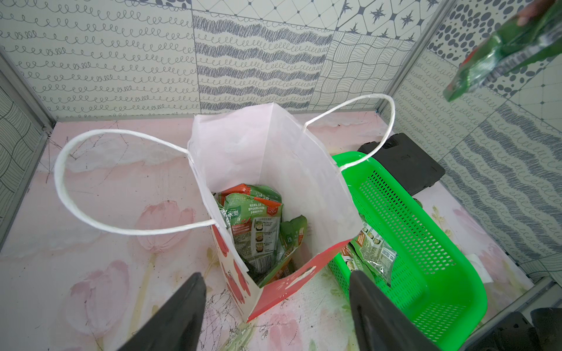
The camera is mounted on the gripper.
Prompt: how much do we shift the wrist sideways to center the fingers on the bag at <250, 145>
a) left by 44mm
b) right by 44mm
Response: a) left by 44mm

Prompt: In end-effector terms, how much left/right and up/down until the tool tip points at the green packet at <510, 55>?
a) left by 180mm, then down by 94mm
b) right by 180mm, then down by 94mm
c) right by 180mm, then up by 94mm
d) left by 180mm, then up by 94mm
Response: c) right by 180mm, then up by 94mm

Prompt: Question for the scene: gripper goes 80mm ahead in its facing direction — is the green packet at <510, 55> still beyond it?
a) No
b) Yes
Response: b) Yes

Prompt: how far forward must the claw go to be level with the bag at <250, 145>
a) 470mm
b) 248mm
c) 890mm
Response: b) 248mm

